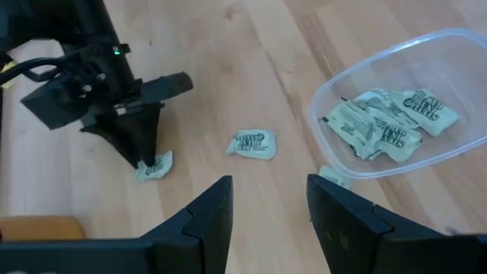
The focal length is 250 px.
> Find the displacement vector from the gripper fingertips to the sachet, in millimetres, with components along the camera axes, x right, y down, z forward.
(-127, 16, 205)
